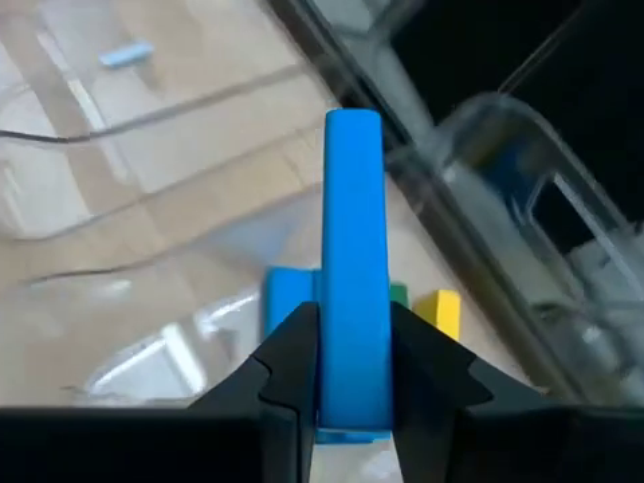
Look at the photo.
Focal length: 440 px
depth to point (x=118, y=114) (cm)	25.7
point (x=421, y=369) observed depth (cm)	7.3
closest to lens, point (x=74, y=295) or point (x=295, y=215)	point (x=74, y=295)
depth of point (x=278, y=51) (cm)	31.8
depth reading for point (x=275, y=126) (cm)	29.3
